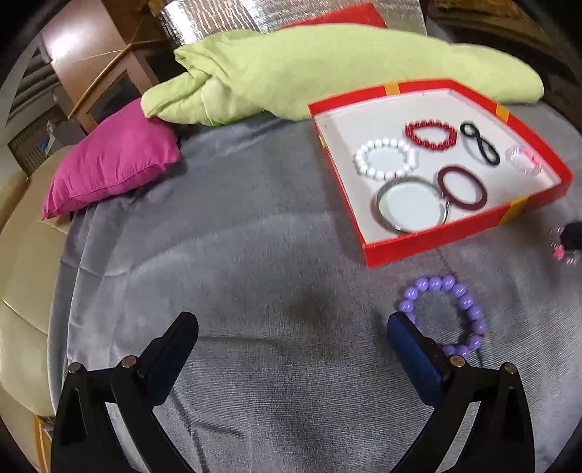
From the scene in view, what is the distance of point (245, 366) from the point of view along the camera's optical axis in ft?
0.442

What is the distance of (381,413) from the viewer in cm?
9.2

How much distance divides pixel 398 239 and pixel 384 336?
0.196ft

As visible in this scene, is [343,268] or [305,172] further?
[305,172]

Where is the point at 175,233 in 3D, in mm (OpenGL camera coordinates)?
(-149, 21, -261)

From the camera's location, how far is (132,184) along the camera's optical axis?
352 mm

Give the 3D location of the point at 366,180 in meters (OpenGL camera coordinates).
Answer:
(0.071, 0.065, -0.195)

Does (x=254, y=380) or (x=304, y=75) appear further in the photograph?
(x=304, y=75)

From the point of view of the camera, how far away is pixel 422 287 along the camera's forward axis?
0.123 m

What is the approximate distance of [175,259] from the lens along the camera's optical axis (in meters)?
0.227

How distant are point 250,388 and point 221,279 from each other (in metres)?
0.096

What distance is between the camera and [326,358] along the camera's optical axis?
0.402ft

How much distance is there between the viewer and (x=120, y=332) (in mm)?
203

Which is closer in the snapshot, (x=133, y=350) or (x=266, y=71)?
(x=133, y=350)

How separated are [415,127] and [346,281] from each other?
0.670 feet

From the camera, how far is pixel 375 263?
0.480ft

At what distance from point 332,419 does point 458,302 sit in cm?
10.4

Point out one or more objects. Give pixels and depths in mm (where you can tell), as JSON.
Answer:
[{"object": "magenta cushion", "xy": [113, 159], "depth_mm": 313}, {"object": "lilac round-bead bracelet", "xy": [451, 309]}]
